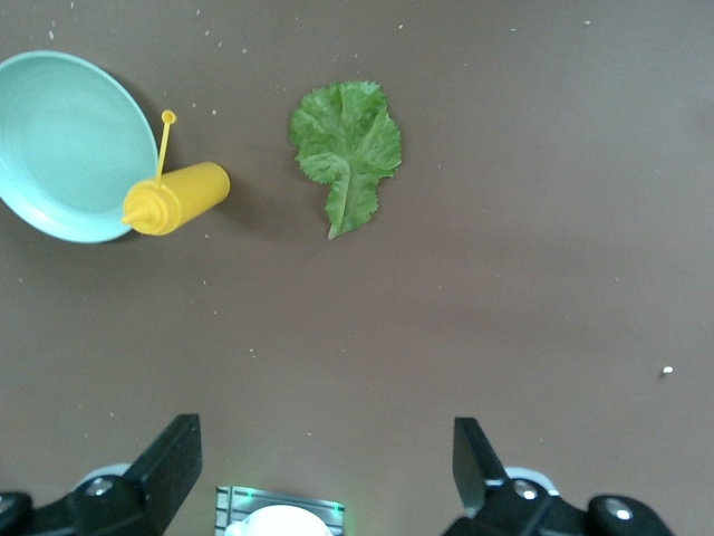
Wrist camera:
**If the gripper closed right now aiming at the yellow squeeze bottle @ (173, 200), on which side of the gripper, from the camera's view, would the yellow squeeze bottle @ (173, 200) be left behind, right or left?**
Left.

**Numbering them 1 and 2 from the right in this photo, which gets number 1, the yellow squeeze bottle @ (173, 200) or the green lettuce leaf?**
The green lettuce leaf.

